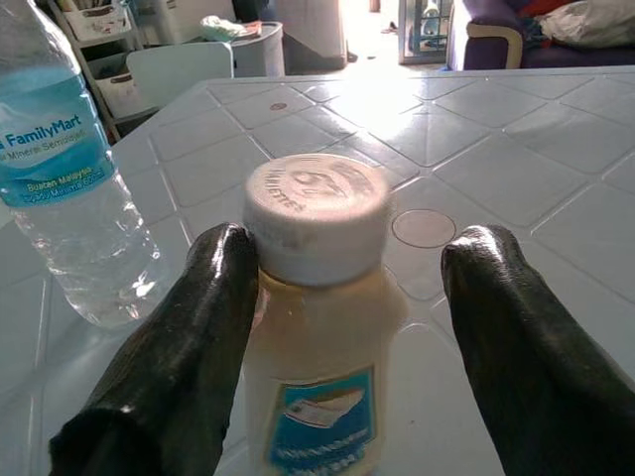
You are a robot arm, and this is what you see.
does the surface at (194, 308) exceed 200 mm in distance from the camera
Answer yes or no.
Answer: no
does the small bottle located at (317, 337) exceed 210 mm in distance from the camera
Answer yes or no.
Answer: no
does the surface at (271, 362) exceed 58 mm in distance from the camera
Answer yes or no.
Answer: yes
